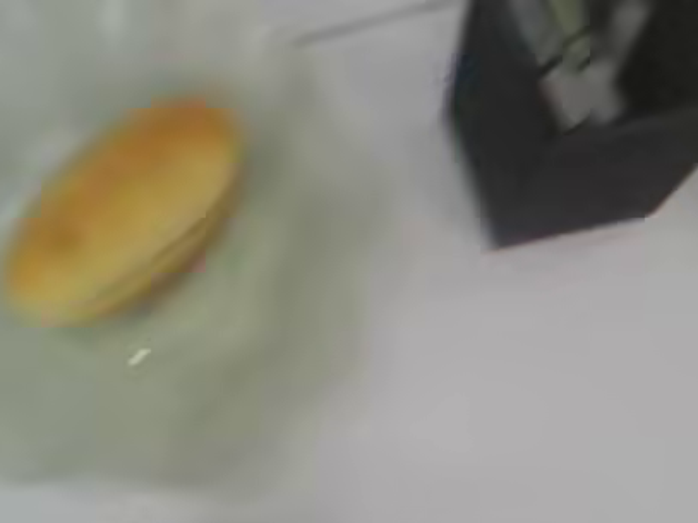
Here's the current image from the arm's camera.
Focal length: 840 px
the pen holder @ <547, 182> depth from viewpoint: 30 cm
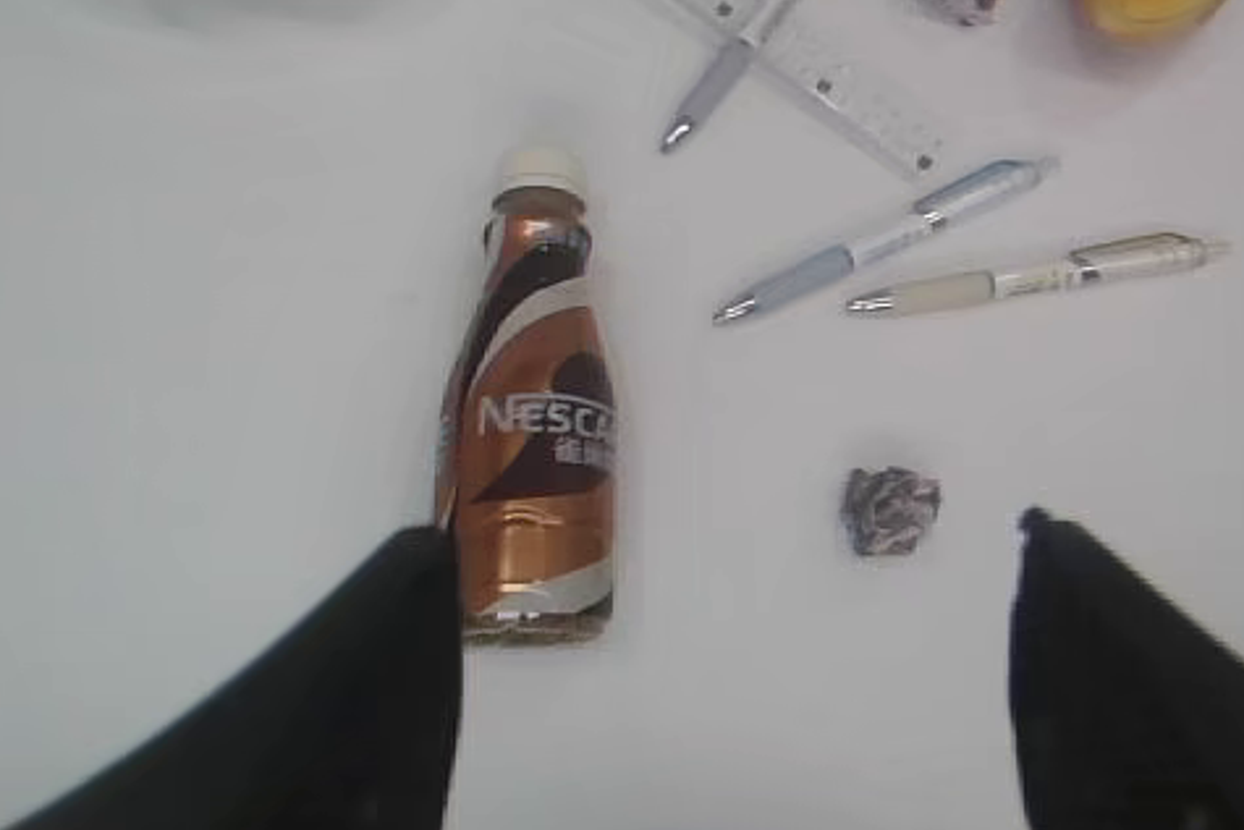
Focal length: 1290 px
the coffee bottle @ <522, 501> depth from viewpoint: 39 cm
